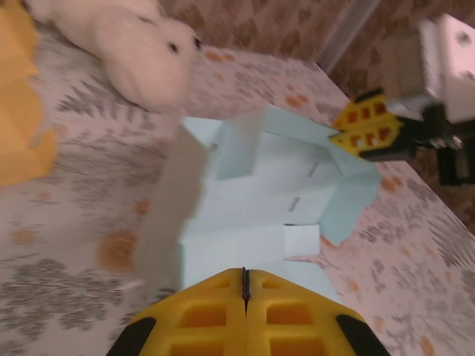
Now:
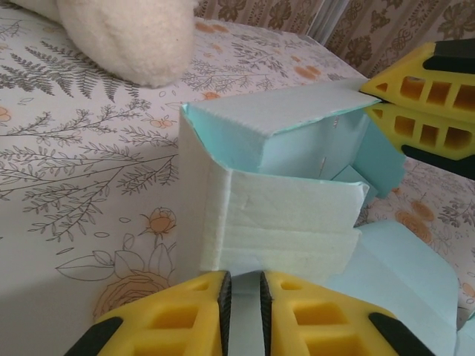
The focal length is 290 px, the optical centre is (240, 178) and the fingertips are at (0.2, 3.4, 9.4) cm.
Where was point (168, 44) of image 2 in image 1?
[169, 89]
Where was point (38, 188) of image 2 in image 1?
[79, 178]
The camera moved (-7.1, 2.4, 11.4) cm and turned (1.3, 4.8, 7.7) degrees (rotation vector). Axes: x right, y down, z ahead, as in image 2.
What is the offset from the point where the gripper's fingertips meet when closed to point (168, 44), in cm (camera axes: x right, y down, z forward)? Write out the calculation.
Match in image 1: (169, 89)
Lens distortion: small
Corrected for the turn = (169, 89) rotated by (-1.3, -4.8, -7.7) degrees = (132, 106)
Parallax in y = 106 − 44 = 62 px
Pixels from centre = 106 − 178 = -72 px
Depth = (focal length × move down − pixels from centre × move ahead) ÷ parallax = (290 × 2.4 − (-72) × 11.4) ÷ 62 = (696 − (-820.8)) ÷ 62 = 1516.8 ÷ 62 = 24.5 cm
Right of the camera = (x − centre x) × depth ÷ focal length = (168 − 240) × 24.5 ÷ 290 = -6.1 cm
Down from the camera = (y − centre y) × depth ÷ focal length = (44 − 178) × 24.5 ÷ 290 = -11.3 cm
From the fingertips = (right, down, depth) − fingertips = (-6.1, -11.3, 24.5) − (0.2, 3.4, 9.4) = (-6.3, -14.7, 15.1) cm
Would the fingertips close on that exact spot? no
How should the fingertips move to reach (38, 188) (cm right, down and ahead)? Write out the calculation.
Match in image 1: (79, 178)
Lens distortion: small
Corrected for the turn = (79, 178) rotated by (-1.3, -4.8, -7.7) degrees = (47, 209)
Parallax in y = 209 − 188 = 21 px
Pixels from centre = 209 − 178 = 31 px
Depth = (focal length × move down − pixels from centre × move ahead) ÷ parallax = (290 × 2.4 − 31 × 11.4) ÷ 21 = (696 − 353.4) ÷ 21 = 342.6 ÷ 21 = 16.3 cm
Right of the camera ≈ -11.5 cm
Down from the camera ≈ 0.6 cm
From the fingertips = (right, down, depth) − fingertips = (-11.5, 0.6, 16.3) − (0.2, 3.4, 9.4) = (-11.7, -2.8, 6.9) cm
Would the fingertips close on that exact spot? no
